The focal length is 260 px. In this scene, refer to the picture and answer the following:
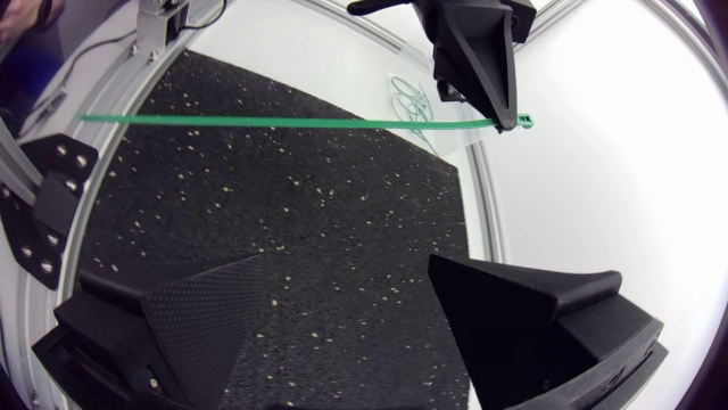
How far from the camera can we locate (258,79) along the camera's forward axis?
0.354 m

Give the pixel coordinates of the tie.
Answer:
(284,121)

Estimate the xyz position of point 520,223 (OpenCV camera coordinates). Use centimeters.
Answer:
(37.8, 7.2, 49.6)

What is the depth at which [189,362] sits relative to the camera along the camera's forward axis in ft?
0.149

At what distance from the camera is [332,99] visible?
17.30 inches

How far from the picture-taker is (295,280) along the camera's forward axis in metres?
0.275

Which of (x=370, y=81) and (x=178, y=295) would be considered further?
(x=370, y=81)

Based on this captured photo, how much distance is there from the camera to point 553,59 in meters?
0.471

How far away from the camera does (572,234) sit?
1.224ft

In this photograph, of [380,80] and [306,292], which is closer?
[306,292]

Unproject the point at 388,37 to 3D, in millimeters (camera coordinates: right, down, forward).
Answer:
(97, -430, 622)

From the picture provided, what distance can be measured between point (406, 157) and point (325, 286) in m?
0.278

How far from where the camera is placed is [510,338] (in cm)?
4.8

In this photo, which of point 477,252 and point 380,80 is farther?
point 380,80

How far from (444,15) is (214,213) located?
278mm

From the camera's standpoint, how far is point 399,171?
0.439 metres

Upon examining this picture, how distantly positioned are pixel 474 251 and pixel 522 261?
0.120 metres

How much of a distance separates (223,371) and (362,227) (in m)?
0.297
